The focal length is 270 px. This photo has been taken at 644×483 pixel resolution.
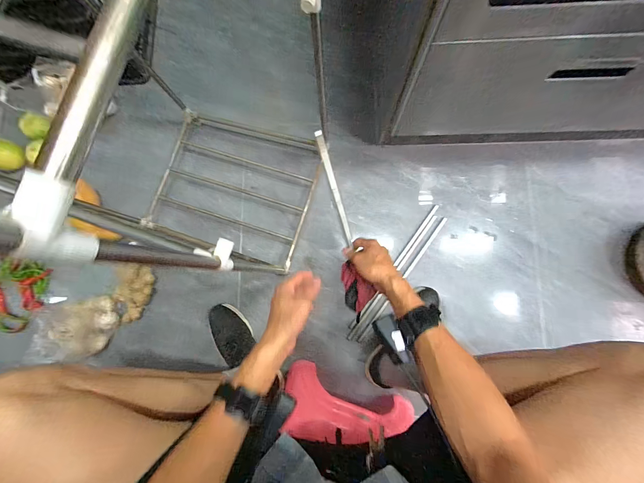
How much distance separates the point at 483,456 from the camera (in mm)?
293

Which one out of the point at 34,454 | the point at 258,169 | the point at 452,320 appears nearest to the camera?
the point at 34,454

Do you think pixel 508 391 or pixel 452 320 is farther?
pixel 452 320

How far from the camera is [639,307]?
0.696 m

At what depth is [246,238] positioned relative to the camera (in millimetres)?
772

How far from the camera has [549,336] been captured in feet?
2.328

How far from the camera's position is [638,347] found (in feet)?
1.040

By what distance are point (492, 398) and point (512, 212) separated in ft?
1.958

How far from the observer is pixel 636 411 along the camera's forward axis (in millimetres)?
293

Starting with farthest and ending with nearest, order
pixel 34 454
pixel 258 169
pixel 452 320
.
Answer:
1. pixel 258 169
2. pixel 452 320
3. pixel 34 454

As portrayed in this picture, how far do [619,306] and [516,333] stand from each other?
279mm

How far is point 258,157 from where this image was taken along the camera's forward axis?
0.813 metres

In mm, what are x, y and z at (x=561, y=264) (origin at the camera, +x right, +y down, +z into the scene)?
(639, 62, 726)

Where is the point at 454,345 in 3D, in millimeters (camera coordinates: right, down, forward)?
(180, 141, 367)

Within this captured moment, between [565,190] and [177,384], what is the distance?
1024 mm

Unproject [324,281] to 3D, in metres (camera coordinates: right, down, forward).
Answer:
(0.008, 0.112, 0.755)

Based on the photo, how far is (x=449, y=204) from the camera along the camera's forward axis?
0.762m

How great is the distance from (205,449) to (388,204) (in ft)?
2.147

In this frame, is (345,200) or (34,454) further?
(345,200)

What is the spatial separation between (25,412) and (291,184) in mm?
645

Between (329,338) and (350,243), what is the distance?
1.051 ft

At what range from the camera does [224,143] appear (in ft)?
2.684
